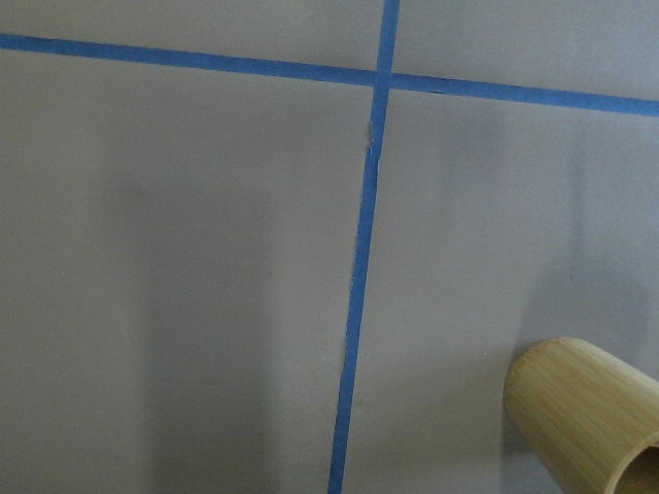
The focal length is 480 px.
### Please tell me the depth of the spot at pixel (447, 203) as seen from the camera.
I'd estimate 32.5 cm.

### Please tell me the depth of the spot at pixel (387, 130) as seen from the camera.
I'd estimate 32.0 cm.

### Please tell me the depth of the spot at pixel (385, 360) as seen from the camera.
I'd estimate 33.7 cm.

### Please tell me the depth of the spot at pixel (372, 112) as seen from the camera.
I'd estimate 31.9 cm.

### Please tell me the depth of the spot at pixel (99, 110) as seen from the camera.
I'd estimate 31.9 cm.

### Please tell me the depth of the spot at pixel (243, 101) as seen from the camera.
I'd estimate 31.8 cm.

